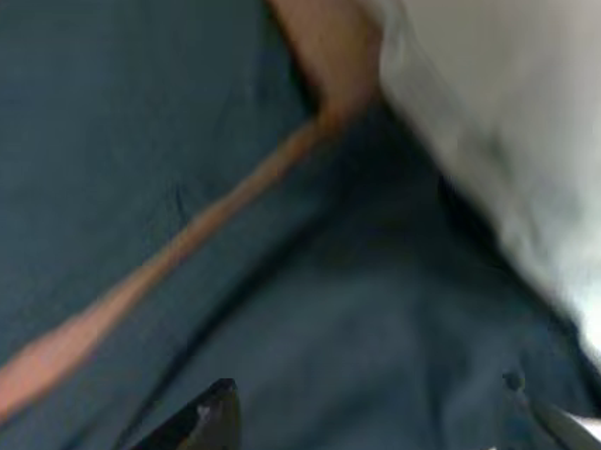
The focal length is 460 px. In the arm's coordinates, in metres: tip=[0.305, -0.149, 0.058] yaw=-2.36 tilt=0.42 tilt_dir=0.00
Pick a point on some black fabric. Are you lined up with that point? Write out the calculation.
Black fabric: pixel (109, 103)
Where the gripper would land: (421, 323)
Error right in the image: about -0.130 m
Error up in the image: about 0.079 m
Image right, in the arm's axes = (cos(yaw), sin(yaw)) = (cos(-2.36), sin(-2.36)) = (-0.710, -0.704)
Image up, in the arm's axes = (-sin(yaw), cos(yaw)) = (0.704, -0.710)
Move = error right * image right + error up * image up = -0.130 * (-0.710, -0.704) + 0.079 * (0.704, -0.710) = (0.148, 0.035) m
New position = tip + move = (0.305, -0.149) + (0.148, 0.035) = (0.453, -0.114) m
Length of the move = sqrt(0.148^2 + 0.035^2) = 0.152 m
Lined up (within 0.02 m)? 0.152 >= 0.02, so no
